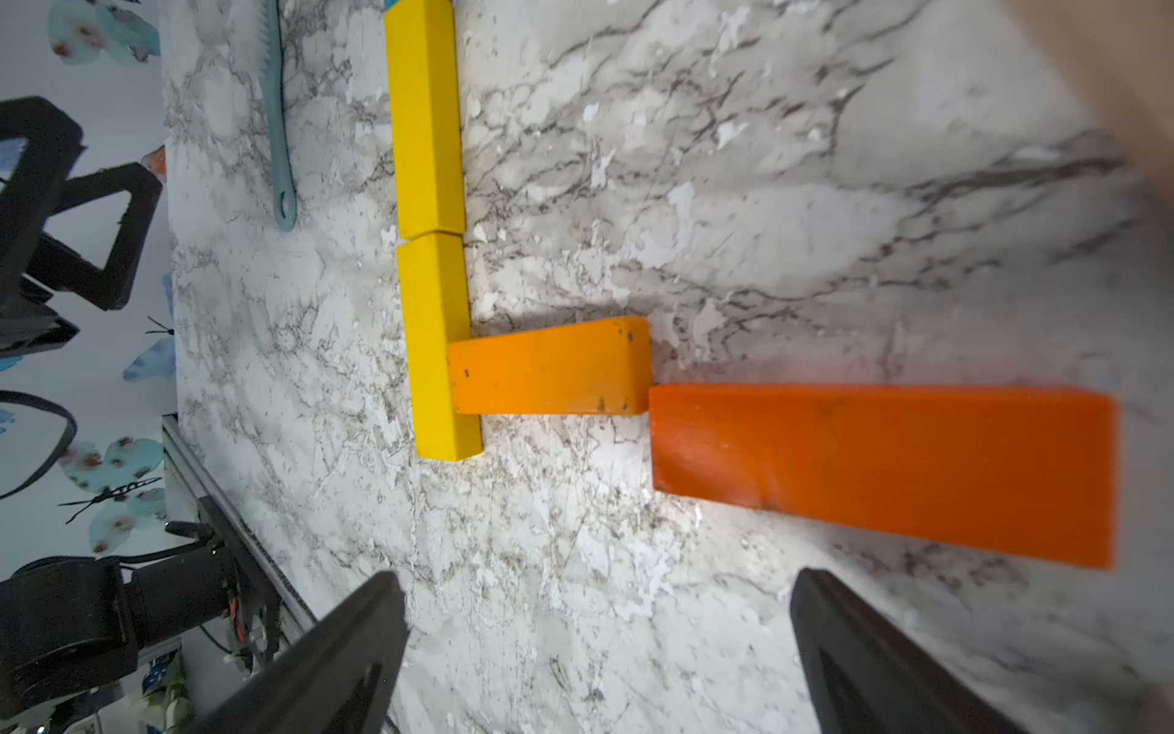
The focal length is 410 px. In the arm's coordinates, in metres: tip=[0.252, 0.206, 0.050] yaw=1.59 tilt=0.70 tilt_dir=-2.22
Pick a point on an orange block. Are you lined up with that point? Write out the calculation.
Orange block: pixel (984, 467)
Spot straight below the gripper: (673, 523)
Gap right in the picture ~ 0.071 m
Gap up in the picture ~ 0.034 m
Picture right, in the arm's axes = (cos(yaw), sin(yaw)) = (cos(1.59), sin(1.59)) = (-0.019, 1.000)
Picture up, in the arm's axes = (-sin(yaw), cos(yaw)) = (-1.000, -0.019)
Move = gap right * picture right + gap up * picture up = 0.071 * (-0.019, 1.000) + 0.034 * (-1.000, -0.019) = (-0.035, 0.070) m
Goal = tip + move = (0.252, 0.206) + (-0.035, 0.070) = (0.217, 0.276) m
Distance to move = sqrt((-0.035)**2 + 0.070**2) = 0.078 m
Lined up (within 0.02 m)? 0.078 >= 0.02, so no
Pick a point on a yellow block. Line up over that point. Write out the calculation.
Yellow block: pixel (434, 294)
Spot straight below the gripper: (673, 523)
Gap right in the picture ~ -0.102 m
Gap up in the picture ~ 0.074 m
Picture right, in the arm's axes = (cos(yaw), sin(yaw)) = (cos(1.59), sin(1.59)) = (-0.019, 1.000)
Picture up, in the arm's axes = (-sin(yaw), cos(yaw)) = (-1.000, -0.019)
Move = gap right * picture right + gap up * picture up = -0.102 * (-0.019, 1.000) + 0.074 * (-1.000, -0.019) = (-0.072, -0.103) m
Goal = tip + move = (0.252, 0.206) + (-0.072, -0.103) = (0.180, 0.103) m
Distance to move = sqrt((-0.072)**2 + (-0.103)**2) = 0.126 m
Lined up to begin with (within 0.02 m)? 0.126 >= 0.02, so no
